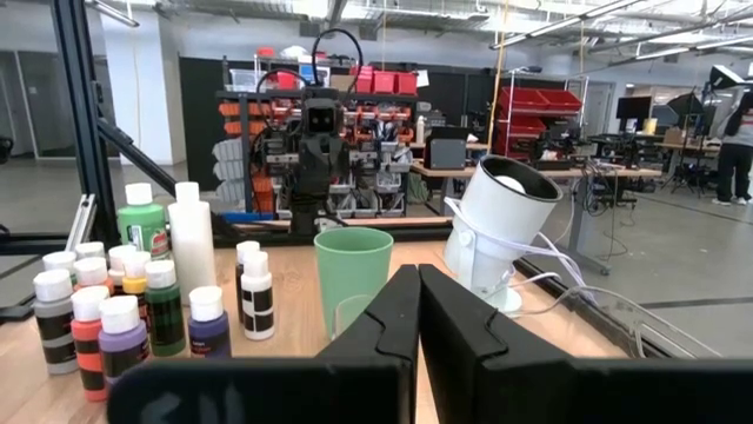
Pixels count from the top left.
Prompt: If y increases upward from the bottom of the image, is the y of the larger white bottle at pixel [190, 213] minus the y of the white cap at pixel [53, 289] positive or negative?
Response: positive

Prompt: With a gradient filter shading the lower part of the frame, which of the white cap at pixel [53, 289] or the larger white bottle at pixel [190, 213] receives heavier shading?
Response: the white cap

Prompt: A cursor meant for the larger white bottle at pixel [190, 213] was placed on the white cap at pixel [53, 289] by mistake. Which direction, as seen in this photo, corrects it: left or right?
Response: right

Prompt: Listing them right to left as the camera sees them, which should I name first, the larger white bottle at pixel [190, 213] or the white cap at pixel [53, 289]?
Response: the larger white bottle

